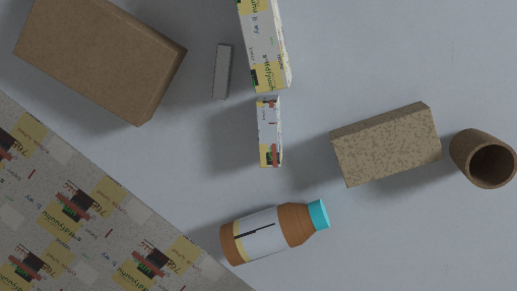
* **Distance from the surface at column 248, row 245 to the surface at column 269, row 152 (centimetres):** 9.8
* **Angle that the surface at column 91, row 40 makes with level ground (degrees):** 0
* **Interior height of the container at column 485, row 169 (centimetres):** 5.3
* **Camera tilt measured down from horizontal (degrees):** 72
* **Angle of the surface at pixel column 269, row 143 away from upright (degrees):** 90
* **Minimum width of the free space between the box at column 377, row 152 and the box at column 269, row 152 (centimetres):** 4.8
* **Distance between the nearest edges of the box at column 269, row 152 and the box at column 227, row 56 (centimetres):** 3.0
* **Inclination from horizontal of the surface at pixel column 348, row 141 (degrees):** 1
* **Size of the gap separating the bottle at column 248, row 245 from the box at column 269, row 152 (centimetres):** 4.5
